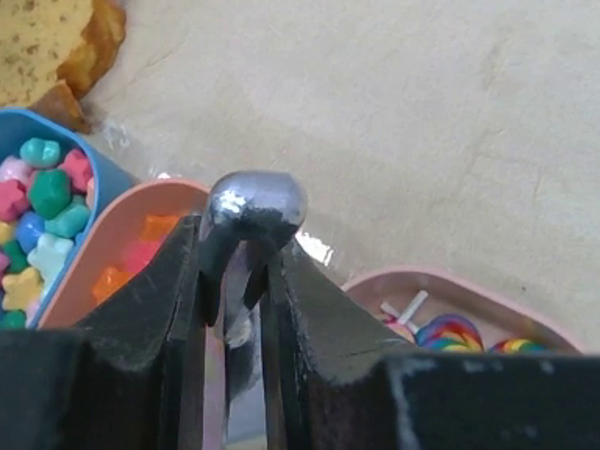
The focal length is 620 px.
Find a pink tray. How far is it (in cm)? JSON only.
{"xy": [500, 319], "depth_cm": 21.2}
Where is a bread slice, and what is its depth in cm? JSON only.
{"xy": [49, 36], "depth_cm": 33.6}
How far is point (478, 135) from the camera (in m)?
0.263
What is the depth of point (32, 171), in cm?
32.0
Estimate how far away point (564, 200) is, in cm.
24.2
